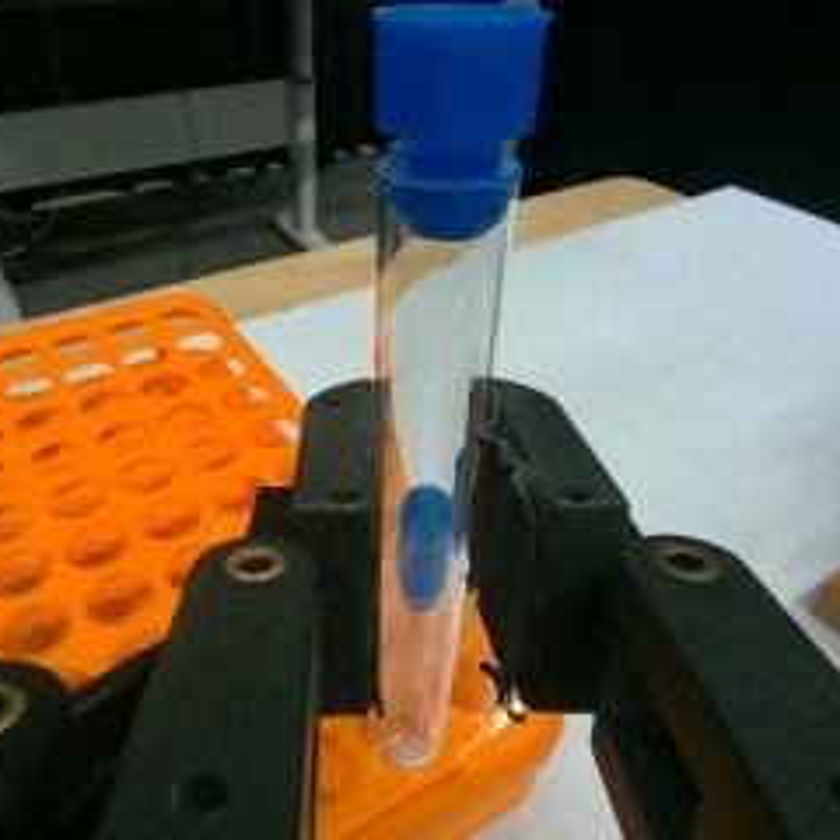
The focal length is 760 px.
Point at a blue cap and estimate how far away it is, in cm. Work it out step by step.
Location: (460, 50)
Edges: (376, 91), (537, 91)
Size in the image = 537 - 376 = 161 px
Real size ~ 1.3 cm
Distance from the camera = focal length * real size / size in the image = 760 * 1.3 / 161 = 6.1 cm
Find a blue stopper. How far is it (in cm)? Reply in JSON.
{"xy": [428, 502], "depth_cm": 8.0}
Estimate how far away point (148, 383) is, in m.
0.285
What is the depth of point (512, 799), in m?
0.194
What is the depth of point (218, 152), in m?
1.750
